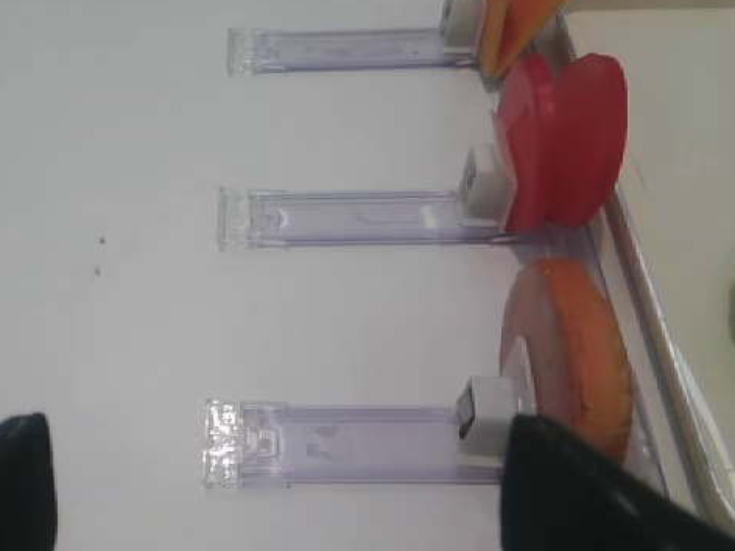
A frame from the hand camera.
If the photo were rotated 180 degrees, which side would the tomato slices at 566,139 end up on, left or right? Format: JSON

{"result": "left"}

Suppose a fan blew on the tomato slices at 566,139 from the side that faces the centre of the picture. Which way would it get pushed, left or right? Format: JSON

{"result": "right"}

